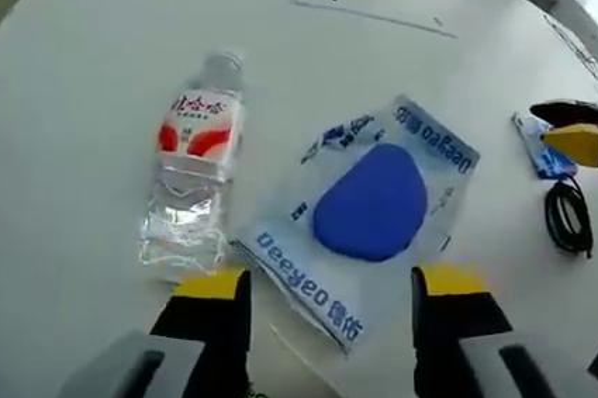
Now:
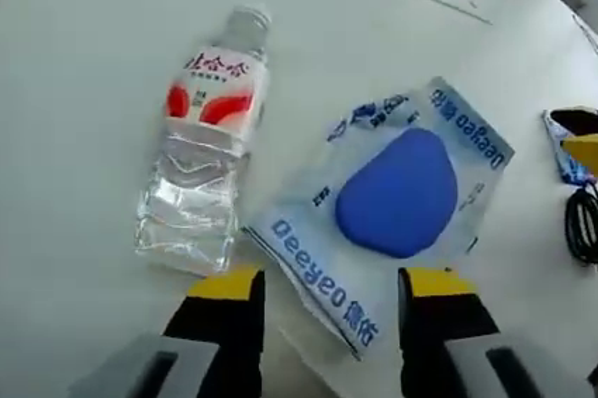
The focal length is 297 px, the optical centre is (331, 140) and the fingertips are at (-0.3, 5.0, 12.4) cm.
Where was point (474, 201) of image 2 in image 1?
[445, 204]
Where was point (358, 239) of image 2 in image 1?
[335, 247]
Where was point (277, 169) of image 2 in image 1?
[258, 190]
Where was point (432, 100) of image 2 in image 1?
[397, 117]
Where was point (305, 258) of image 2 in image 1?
[288, 265]
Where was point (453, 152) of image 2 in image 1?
[421, 162]
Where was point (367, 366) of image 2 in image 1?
[355, 358]
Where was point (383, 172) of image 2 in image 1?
[355, 185]
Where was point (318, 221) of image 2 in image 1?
[298, 233]
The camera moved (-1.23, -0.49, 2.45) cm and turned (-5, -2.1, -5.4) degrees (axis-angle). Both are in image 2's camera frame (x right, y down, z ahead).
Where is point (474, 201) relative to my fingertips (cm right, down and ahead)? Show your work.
Match in image 1: (445, 204)
Lens distortion: too large to triangulate
Depth by eye ≈ 21.3 cm
Right of the camera ≈ 11.4 cm
Down from the camera ≈ 4.9 cm
From the fingertips = (right, down, depth) - fingertips = (11.4, 4.9, 21.3) - (-0.3, 5.0, 12.4) = (11.7, -0.1, 8.9) cm
If I closed now, would that point be between the fingertips? no
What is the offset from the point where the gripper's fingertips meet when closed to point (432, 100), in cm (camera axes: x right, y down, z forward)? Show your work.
Match in image 1: (397, 117)
Lens distortion: too large to triangulate
Depth by eye ≈ 24.5 cm
Right of the camera ≈ 8.8 cm
Down from the camera ≈ -3.4 cm
From the fingertips = (right, down, depth) - fingertips = (8.8, -3.4, 24.5) - (-0.3, 5.0, 12.4) = (9.1, -8.4, 12.1) cm
If I closed now, would that point be between the fingertips? no
